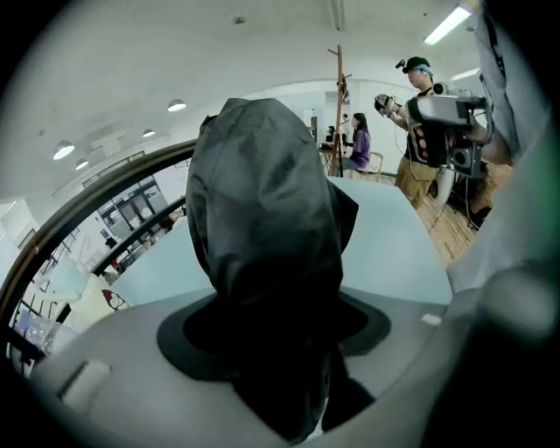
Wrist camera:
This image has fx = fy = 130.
A string stretched from the surface at 157,206 to the surface at 165,191 would measure 1.07 m.
Checking the surface at 308,119 against the surface at 155,218, the farther from the camera turns out to be the surface at 308,119.
The distance between the camera and the surface at 165,191 comes out to 6.34 m.
